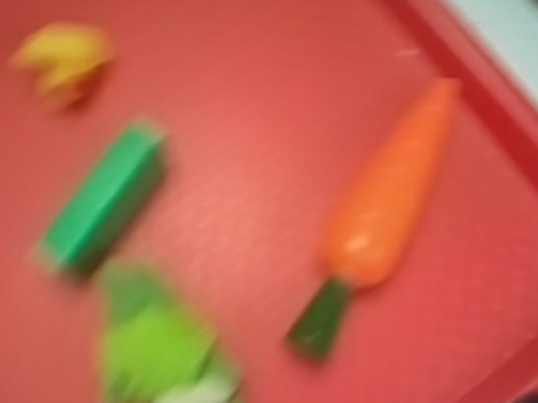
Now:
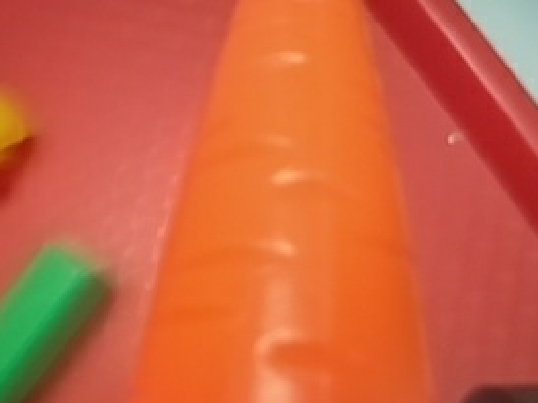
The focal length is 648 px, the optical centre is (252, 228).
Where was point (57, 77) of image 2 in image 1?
[124, 22]
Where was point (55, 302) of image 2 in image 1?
[137, 160]
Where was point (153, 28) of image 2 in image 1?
out of view
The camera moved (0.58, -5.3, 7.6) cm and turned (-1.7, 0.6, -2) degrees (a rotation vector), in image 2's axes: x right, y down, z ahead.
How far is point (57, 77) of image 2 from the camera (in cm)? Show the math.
Same point in image 1: (124, 22)
Lens distortion: small
Without the rotation = (124, 22) rotated by (1.7, -0.6, 2) degrees = (123, -4)
Parallax in y = -4 - 77 = -81 px
Pixels from centre = -4 - 228 = -232 px
Depth = (focal length * move down - pixels from centre * move ahead) / parallax = (648 * (-5.3) - (-232) * 7.6) / (-81) = (-3434.4 - (-1763.2)) / (-81) = -1671.2 / (-81) = 20.6 cm
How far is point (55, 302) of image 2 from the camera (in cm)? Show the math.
Same point in image 1: (137, 160)
Lens distortion: small
Without the rotation = (137, 160) rotated by (1.7, -0.6, 2) degrees = (132, 136)
Parallax in y = 136 - 302 = -166 px
Pixels from centre = 136 - 228 = -92 px
Depth = (focal length * move down - pixels from centre * move ahead) / parallax = (648 * (-5.3) - (-92) * 7.6) / (-166) = (-3434.4 - (-699.2)) / (-166) = -2735.2 / (-166) = 16.5 cm
